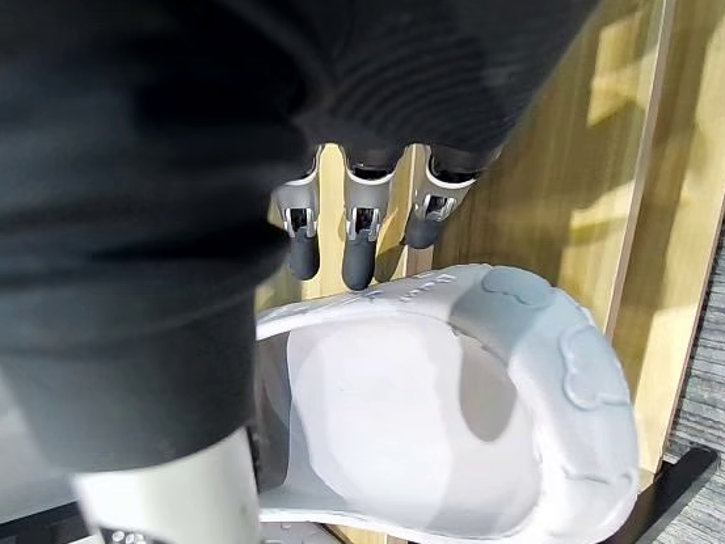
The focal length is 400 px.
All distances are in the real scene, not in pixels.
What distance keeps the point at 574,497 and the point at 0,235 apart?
0.14 m

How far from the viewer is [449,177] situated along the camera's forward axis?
116 millimetres

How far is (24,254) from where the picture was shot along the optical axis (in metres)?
0.04

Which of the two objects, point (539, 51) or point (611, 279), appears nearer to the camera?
point (539, 51)

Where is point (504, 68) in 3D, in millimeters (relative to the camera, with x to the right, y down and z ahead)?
(23, -33, 69)

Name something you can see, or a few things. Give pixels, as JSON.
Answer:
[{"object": "grey slipper", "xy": [447, 409]}]

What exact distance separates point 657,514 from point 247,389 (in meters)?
0.43

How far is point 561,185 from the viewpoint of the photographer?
0.27m

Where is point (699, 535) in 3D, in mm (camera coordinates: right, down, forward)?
(376, 294, 441)

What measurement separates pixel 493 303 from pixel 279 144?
8.5cm

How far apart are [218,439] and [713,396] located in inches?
21.73

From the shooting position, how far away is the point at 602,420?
0.11 m

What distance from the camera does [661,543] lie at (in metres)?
0.47

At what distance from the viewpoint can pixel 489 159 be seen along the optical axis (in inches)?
3.92

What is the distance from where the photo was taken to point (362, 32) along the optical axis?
56 mm

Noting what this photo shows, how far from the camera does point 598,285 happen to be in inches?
10.08

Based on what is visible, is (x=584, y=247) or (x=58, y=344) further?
(x=584, y=247)

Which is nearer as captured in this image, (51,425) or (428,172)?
(51,425)
